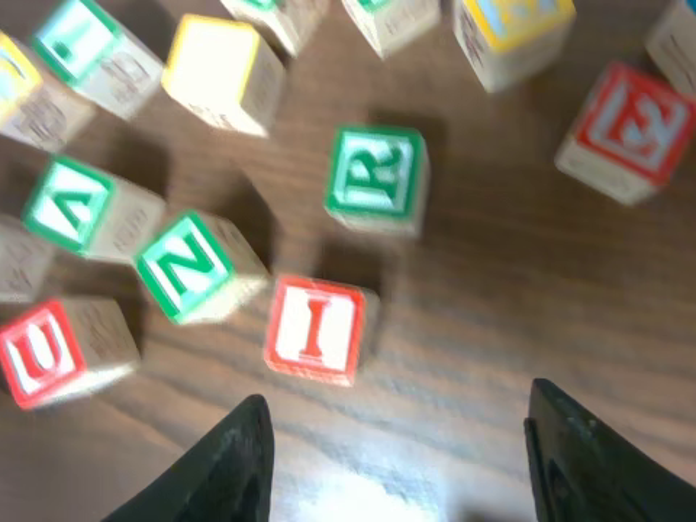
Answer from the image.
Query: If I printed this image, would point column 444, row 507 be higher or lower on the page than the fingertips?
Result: lower
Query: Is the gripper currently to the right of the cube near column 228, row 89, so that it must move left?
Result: yes
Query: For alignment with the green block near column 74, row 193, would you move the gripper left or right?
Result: left
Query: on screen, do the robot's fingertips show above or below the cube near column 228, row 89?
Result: below
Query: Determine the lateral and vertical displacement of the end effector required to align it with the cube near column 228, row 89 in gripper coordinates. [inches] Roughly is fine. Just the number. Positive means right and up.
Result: [-2, 2]
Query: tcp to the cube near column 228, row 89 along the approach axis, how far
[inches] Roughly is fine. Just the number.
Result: 4
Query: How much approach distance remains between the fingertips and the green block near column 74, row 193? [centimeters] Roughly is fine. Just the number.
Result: 9
